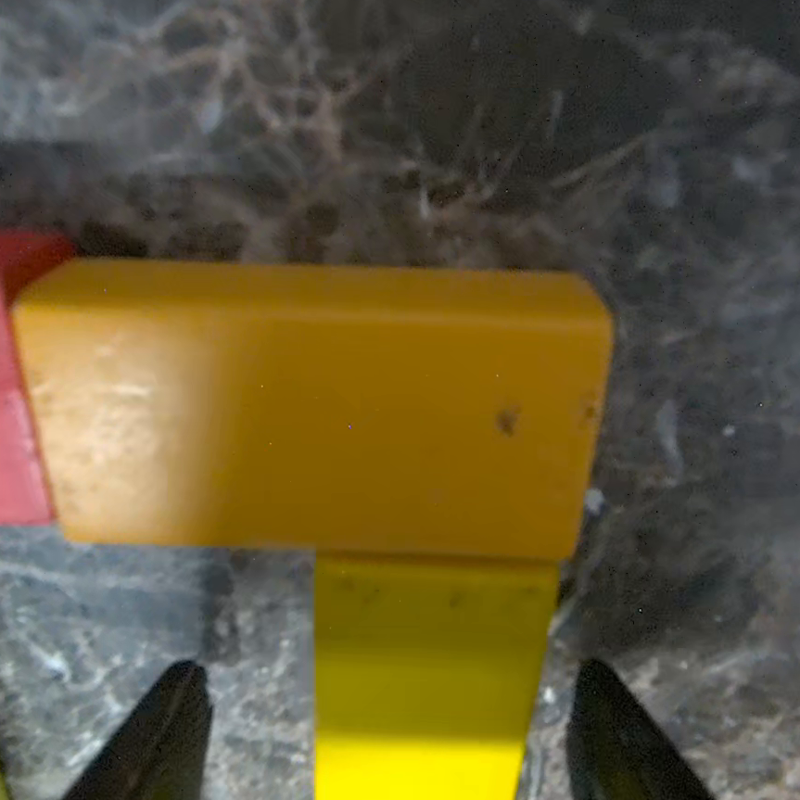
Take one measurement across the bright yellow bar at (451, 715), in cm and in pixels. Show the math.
Real size ≈ 2.9 cm
Edges: (315, 715), (531, 715)
Size in the image = 531 - 315 = 216 px
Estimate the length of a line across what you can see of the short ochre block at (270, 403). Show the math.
Real size ≈ 6.2 cm
Edges: (24, 382), (598, 432)
Size in the image = √((598 - 24)² + (432 - 382)²) = 576 px
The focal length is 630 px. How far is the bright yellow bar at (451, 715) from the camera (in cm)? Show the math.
Distance = focal length × real size / size in the image = 630 × 2.9 / 216 = 8.5 cm
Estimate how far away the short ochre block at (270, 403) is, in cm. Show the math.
Distance = focal length × real size / size in the image = 630 × 6.2 / 576 = 6.8 cm
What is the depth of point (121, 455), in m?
0.071
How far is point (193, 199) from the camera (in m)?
0.073
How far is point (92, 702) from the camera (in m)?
0.107
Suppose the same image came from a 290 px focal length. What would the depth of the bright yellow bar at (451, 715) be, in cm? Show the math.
Distance = focal length × real size / size in the image = 290 × 2.9 / 216 = 3.9 cm
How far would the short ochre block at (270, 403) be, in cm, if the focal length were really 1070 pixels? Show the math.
Distance = focal length × real size / size in the image = 1070 × 6.2 / 576 = 11.5 cm
